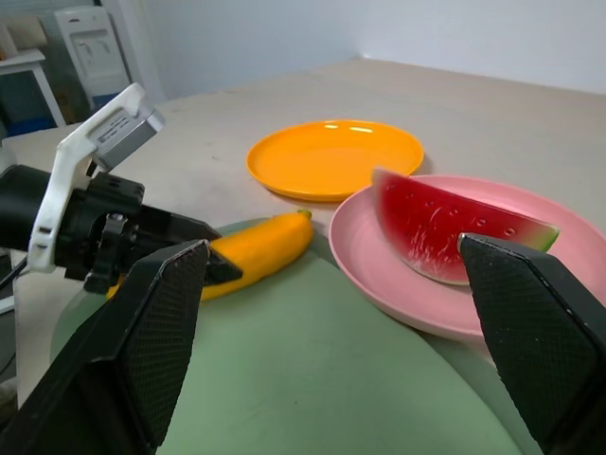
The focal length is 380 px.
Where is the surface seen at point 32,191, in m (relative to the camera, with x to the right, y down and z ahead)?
(-0.145, -0.019, 0.202)

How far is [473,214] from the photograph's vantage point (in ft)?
0.780

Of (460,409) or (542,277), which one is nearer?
(542,277)

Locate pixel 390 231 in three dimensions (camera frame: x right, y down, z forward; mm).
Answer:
(69, 4, 279)

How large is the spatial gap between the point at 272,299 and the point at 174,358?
0.601 feet

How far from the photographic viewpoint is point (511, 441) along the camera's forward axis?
6.78 inches

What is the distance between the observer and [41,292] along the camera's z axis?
29.4 cm

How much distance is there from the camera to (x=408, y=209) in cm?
26.4

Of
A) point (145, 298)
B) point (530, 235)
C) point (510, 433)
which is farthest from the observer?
point (530, 235)

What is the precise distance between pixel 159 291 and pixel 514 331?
72mm

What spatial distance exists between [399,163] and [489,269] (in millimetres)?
339

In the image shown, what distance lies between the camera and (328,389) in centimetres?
20.3

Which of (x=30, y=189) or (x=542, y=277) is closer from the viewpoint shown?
(x=542, y=277)

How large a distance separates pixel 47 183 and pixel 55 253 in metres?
0.040

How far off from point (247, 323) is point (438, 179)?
217 mm

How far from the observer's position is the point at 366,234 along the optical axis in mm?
300

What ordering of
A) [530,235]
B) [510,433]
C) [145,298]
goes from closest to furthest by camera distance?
[145,298]
[510,433]
[530,235]

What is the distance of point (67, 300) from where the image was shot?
0.913ft

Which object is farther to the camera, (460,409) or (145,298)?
(460,409)

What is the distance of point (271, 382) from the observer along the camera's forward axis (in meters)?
0.209

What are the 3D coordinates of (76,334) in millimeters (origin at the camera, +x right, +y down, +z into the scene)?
(-37, 18, 61)

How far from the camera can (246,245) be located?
258 mm
